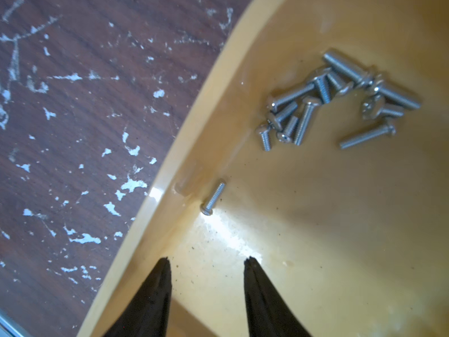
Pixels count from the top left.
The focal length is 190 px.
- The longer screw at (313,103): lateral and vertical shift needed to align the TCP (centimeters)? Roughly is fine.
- Go 6 cm to the right and 7 cm up.
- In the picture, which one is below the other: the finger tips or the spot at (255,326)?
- In the picture, the spot at (255,326) is below the finger tips.
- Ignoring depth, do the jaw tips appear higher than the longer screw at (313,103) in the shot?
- No.
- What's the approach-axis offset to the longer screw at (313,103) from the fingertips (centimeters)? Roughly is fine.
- About 4 cm.
